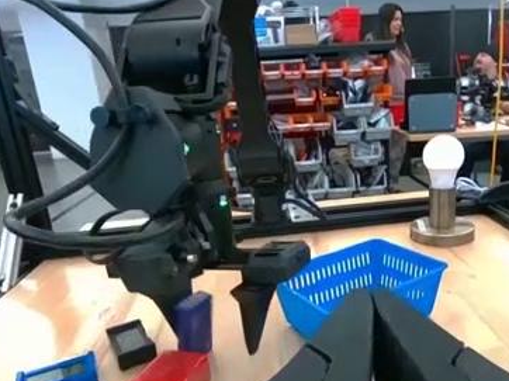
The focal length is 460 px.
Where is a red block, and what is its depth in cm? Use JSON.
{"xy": [173, 378], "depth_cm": 35.4}
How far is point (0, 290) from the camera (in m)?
0.597
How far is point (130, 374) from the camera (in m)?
0.408
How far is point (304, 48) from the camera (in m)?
2.103
